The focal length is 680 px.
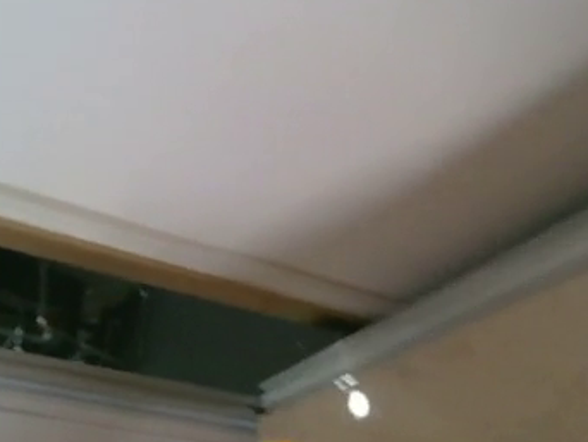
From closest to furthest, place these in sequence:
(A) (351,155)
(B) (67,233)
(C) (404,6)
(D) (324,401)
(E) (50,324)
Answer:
(C) (404,6) < (A) (351,155) < (B) (67,233) < (D) (324,401) < (E) (50,324)

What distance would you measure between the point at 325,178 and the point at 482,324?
0.22 meters

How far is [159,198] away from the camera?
2.294 feet

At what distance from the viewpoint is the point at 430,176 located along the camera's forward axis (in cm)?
65.9

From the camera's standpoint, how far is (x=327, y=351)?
913mm

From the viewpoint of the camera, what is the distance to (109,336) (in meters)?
3.70

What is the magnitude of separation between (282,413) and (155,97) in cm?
56.4

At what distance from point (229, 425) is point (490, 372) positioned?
19.95 inches

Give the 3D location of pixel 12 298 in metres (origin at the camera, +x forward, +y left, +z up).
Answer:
(3.455, 1.461, -0.402)

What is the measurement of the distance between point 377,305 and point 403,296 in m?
0.04

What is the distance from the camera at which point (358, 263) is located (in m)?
0.83

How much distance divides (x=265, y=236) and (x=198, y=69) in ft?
0.90

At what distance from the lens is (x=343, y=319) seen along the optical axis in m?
0.96

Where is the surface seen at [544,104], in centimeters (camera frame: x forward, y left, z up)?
(56.8, -20.6, 9.6)

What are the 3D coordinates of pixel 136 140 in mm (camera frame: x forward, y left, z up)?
(613, 143, 73)

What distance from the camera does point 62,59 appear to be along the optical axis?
20.62 inches

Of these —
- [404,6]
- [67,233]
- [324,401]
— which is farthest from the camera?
[324,401]

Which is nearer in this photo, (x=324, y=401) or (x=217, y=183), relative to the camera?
(x=217, y=183)

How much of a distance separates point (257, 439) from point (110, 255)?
15.51 inches

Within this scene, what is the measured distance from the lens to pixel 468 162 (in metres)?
0.64

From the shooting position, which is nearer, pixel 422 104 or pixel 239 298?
pixel 422 104

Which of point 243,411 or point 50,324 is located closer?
point 243,411

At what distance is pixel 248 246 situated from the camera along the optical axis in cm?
79.1
